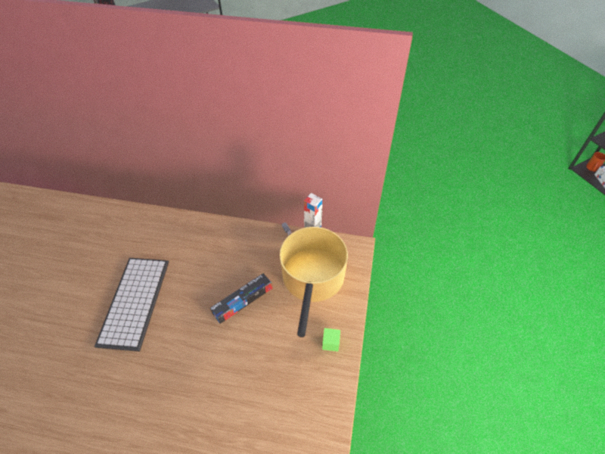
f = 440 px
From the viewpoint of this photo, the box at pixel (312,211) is 1.34 m away.
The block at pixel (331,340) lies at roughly 1.21 m from the camera.
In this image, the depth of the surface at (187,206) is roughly 2.09 m.
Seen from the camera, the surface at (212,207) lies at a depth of 2.06 m.
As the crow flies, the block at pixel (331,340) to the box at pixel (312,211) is 0.38 m.
